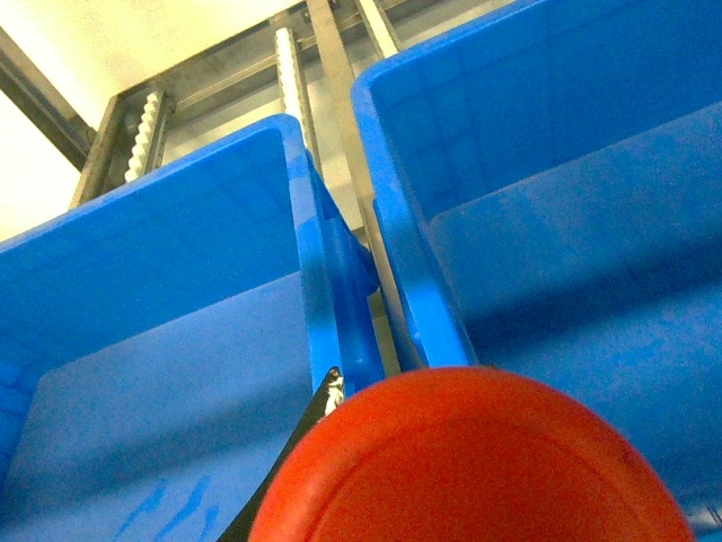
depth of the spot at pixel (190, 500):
36.9 centimetres
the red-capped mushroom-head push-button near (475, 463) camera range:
5.8 centimetres
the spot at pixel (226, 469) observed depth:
37.4 centimetres
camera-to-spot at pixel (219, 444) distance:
38.8 centimetres
